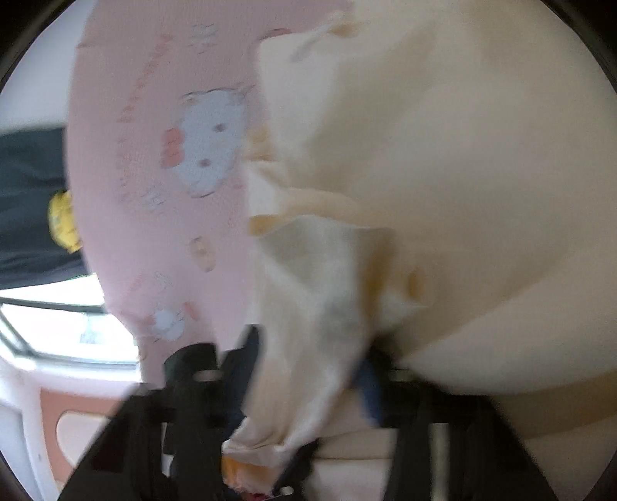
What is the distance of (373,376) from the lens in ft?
0.254

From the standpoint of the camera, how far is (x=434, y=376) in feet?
0.234

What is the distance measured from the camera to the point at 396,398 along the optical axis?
0.219ft

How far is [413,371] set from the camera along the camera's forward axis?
0.079m

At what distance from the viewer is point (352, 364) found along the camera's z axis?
9.2cm

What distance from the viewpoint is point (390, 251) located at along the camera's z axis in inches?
3.36

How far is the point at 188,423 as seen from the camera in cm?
4.5

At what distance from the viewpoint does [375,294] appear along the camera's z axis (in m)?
0.087
